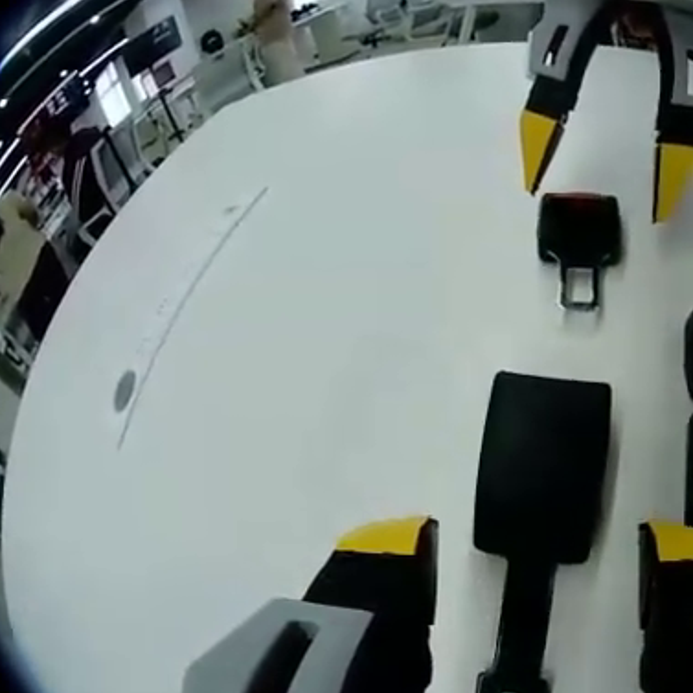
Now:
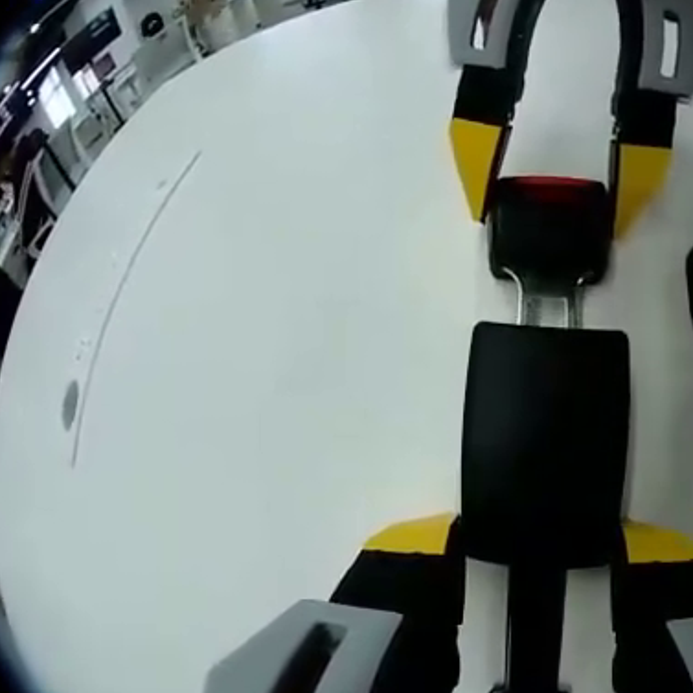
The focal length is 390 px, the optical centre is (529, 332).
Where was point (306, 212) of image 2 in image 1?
[370, 253]
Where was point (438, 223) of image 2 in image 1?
[483, 278]
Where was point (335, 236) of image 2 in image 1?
[395, 278]
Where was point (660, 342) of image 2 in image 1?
[657, 392]
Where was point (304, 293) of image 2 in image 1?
[366, 323]
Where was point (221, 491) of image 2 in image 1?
[273, 477]
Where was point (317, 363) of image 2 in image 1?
[373, 382]
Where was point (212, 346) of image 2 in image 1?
[278, 356]
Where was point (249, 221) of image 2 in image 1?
[317, 253]
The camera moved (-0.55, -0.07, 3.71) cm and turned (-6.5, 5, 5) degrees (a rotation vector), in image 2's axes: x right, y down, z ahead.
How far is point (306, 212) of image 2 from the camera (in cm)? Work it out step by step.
In image 1: (370, 253)
Lens distortion: too large to triangulate
Depth ≈ 18.6 cm
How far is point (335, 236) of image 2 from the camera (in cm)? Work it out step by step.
In image 1: (395, 278)
Lens distortion: too large to triangulate
Depth ≈ 17.8 cm
